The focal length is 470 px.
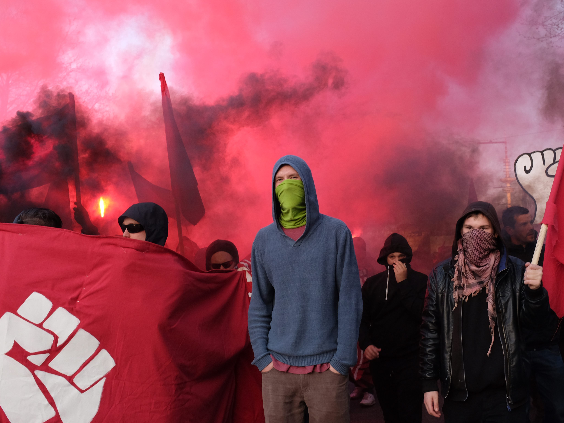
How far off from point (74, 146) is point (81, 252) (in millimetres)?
4819

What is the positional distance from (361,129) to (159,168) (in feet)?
9.49

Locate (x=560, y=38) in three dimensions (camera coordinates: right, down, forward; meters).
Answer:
(3.61, -2.25, 6.06)

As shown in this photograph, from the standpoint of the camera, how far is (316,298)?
2001mm

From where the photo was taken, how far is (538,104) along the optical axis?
6.10 meters

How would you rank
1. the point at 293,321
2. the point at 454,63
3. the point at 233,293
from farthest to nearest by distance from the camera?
the point at 454,63 → the point at 233,293 → the point at 293,321

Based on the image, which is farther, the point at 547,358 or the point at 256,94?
the point at 256,94

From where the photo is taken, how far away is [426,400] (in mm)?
2138

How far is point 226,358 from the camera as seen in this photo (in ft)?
8.18

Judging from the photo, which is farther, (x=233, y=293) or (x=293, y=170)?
(x=233, y=293)

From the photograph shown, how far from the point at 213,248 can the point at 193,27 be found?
322cm

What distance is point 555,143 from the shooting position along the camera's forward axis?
19.7 ft

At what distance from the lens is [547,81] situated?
6.09m

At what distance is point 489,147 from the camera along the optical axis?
20.2 feet

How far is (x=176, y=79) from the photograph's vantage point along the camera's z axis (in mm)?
6576

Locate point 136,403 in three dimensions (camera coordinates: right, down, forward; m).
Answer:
(-0.68, 0.90, 2.20)

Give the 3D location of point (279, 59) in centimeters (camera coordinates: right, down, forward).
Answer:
(-3, -210, 648)

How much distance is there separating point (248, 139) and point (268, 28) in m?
1.55

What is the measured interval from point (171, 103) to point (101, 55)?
120 cm

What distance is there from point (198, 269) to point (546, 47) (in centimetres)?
581

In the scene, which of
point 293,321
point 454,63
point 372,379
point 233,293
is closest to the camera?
point 293,321

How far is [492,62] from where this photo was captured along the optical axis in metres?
6.20

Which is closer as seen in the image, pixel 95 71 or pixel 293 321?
pixel 293 321
